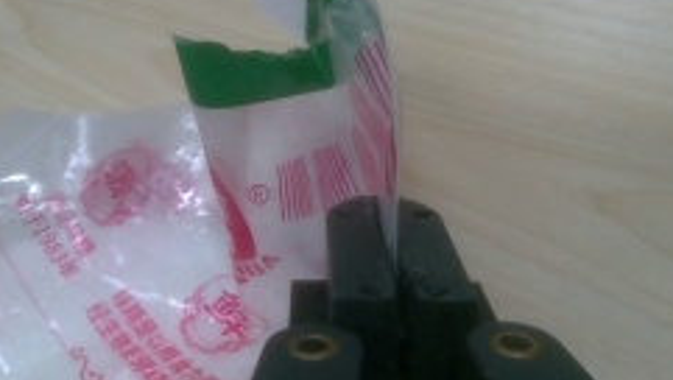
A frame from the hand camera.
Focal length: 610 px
[request] Tell me which of pixel column 48, row 283 and pixel column 305, row 322 is more distant from the lens.
[reply] Pixel column 48, row 283
[request] Of pixel column 289, row 71 and pixel column 417, row 171, which has the smaller depth?
[reply] Pixel column 289, row 71
[request] Which is closer to where the photo was taken from, pixel column 439, row 110 or pixel column 127, row 275?
[reply] Pixel column 127, row 275
[request] depth of pixel column 244, row 46
Answer in inches. Roughly is fine.
[reply] ~8 in
